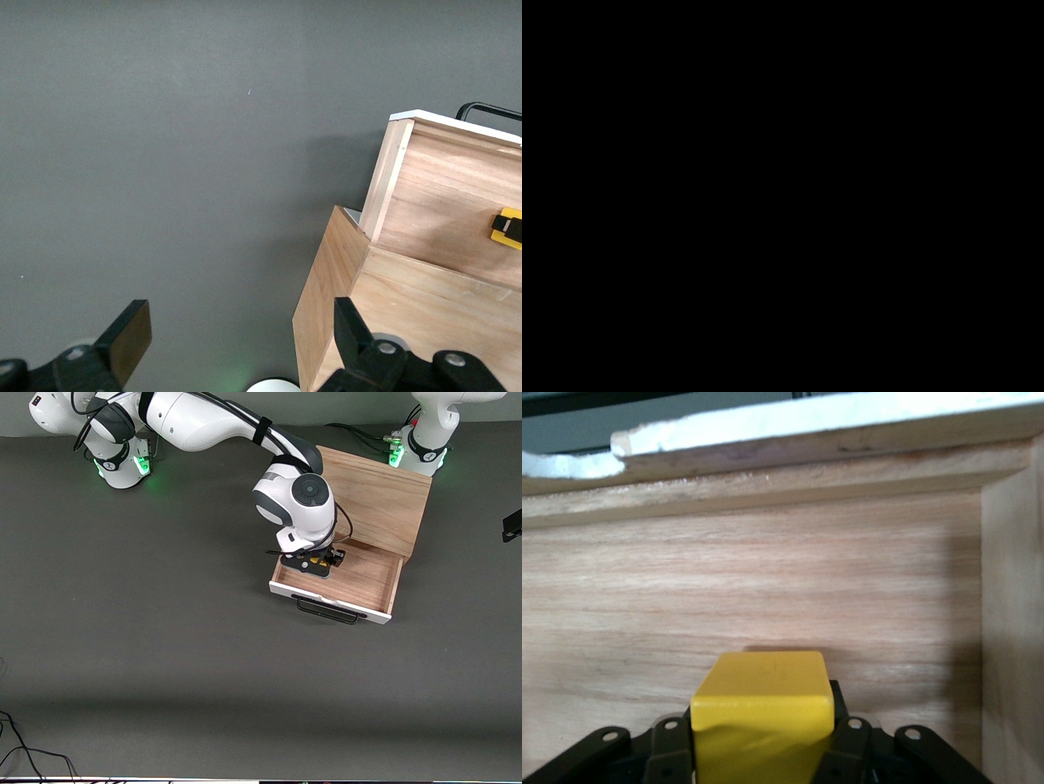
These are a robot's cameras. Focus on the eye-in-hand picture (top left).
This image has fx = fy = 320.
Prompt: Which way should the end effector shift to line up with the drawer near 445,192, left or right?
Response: right

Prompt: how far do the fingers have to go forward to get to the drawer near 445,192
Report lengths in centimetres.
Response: roughly 29.1 cm

